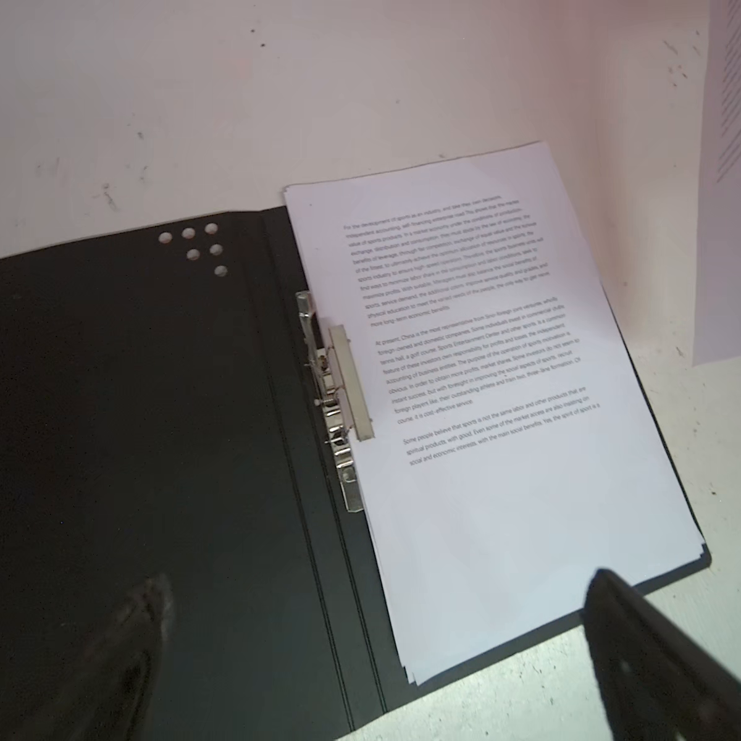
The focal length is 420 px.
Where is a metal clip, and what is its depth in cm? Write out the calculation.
Pixel: (328, 402)
Opposite edges: (316, 405), (361, 392)
Size in pixels = sqrt((361 - 316)^2 + (405 - 392)^2) = 47 px
Actual size ≈ 3.1 cm
Distance from the camera = focal length * actual size / size in pixels = 420 * 3.1 / 47 = 27.7 cm
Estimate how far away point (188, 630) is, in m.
0.232
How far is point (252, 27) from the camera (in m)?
0.333
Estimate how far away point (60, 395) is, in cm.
25.1
